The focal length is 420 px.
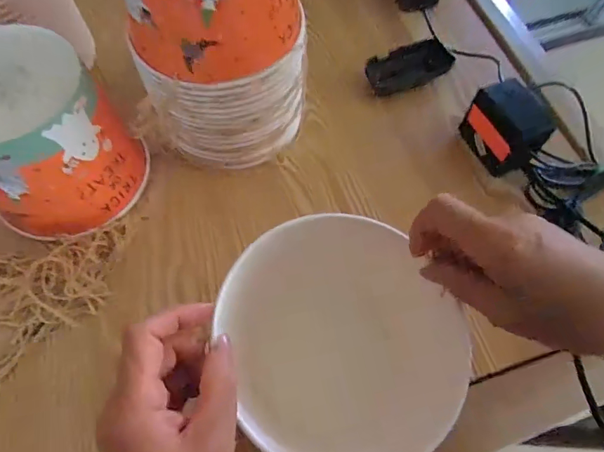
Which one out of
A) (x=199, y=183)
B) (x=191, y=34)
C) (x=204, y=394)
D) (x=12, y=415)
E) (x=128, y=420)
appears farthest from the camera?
(x=199, y=183)

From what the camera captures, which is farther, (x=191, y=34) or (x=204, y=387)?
(x=191, y=34)

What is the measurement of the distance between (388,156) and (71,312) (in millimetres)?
363

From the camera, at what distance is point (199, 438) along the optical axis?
218 millimetres

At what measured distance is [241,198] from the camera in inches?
18.05

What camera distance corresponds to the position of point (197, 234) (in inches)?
17.29

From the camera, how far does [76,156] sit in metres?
0.360

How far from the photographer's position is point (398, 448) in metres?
0.296

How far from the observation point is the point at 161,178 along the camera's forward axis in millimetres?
461

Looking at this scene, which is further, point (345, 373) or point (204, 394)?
point (345, 373)

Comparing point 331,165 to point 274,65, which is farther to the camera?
point 331,165

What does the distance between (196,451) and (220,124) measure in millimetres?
281

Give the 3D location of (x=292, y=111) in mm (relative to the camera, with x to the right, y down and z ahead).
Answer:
(-10, -120, 441)

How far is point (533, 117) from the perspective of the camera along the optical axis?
43.0 centimetres

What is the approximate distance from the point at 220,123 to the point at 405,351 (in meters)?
0.259

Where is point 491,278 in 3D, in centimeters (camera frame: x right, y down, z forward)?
(10.5, 2.9, 23.3)

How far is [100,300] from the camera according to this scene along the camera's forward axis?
39.7cm

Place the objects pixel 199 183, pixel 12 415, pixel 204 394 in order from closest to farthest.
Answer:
pixel 204 394 < pixel 12 415 < pixel 199 183

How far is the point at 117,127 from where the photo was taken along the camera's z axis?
391 mm

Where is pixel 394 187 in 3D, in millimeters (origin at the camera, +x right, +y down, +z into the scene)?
(103, -43, 469)

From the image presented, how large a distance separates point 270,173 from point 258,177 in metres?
0.015

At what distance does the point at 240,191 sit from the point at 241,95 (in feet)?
0.389

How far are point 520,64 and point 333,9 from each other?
0.842 ft
